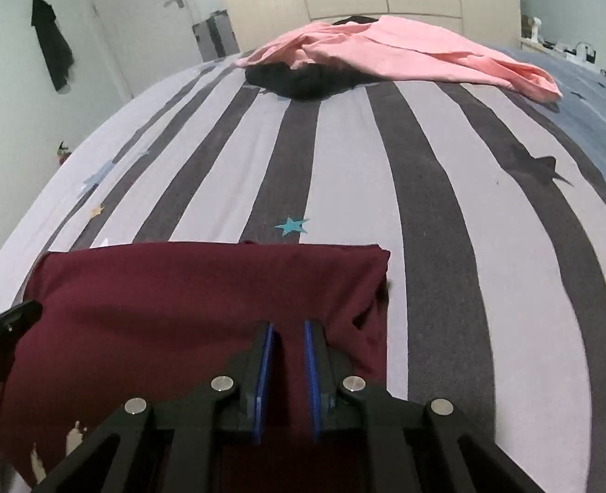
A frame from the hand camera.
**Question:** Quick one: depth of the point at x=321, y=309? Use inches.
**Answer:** 4.6

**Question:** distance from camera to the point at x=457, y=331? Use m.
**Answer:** 0.111

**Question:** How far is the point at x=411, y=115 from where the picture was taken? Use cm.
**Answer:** 25.2

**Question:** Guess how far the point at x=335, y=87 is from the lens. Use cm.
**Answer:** 32.6

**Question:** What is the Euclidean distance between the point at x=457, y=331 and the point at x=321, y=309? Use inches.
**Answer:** 2.5

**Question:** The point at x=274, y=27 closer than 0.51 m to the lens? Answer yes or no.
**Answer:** no

